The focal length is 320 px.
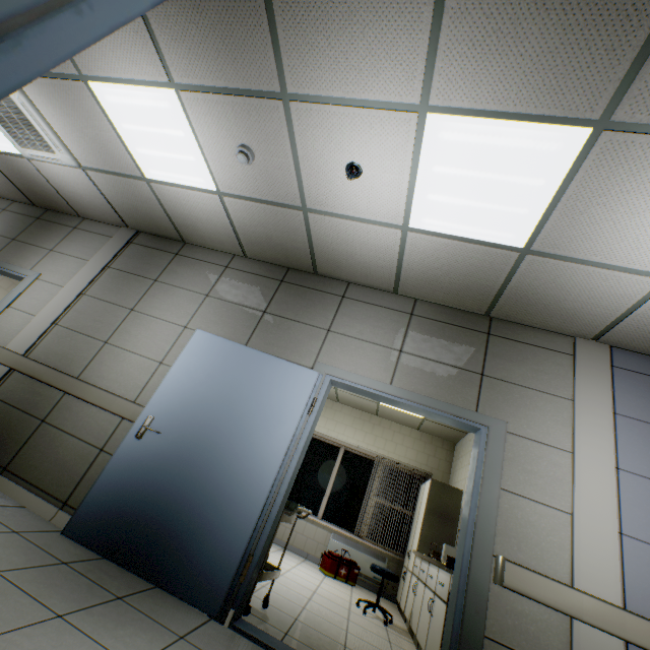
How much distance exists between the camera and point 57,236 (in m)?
4.94

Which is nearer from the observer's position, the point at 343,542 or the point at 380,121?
the point at 380,121

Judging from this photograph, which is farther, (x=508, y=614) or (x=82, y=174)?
(x=82, y=174)

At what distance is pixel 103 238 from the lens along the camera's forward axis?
15.8 ft

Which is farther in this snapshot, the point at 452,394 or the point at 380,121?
the point at 452,394

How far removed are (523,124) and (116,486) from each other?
4.04m

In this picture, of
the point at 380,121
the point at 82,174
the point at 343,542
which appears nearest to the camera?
the point at 380,121

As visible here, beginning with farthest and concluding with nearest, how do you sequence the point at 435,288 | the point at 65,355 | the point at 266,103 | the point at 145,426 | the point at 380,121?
the point at 65,355 > the point at 435,288 > the point at 145,426 > the point at 266,103 > the point at 380,121

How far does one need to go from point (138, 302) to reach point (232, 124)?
2516 millimetres

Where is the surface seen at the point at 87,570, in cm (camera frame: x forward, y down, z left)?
(230, 174, 168)

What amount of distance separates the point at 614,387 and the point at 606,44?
2.77 meters

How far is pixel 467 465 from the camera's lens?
6047 mm

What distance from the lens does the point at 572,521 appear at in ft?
8.26

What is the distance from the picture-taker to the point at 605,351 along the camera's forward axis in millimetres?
3184

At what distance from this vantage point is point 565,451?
2.79 metres

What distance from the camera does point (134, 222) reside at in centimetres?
464

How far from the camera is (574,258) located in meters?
2.60

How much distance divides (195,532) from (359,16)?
3706 mm

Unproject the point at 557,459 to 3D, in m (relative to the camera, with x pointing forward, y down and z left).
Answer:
(2.77, 1.15, -1.97)

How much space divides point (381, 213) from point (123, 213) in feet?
12.3

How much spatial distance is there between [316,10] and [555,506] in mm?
3845

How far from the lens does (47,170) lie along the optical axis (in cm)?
434

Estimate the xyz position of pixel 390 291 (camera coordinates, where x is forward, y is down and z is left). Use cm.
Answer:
(379, -39, -76)
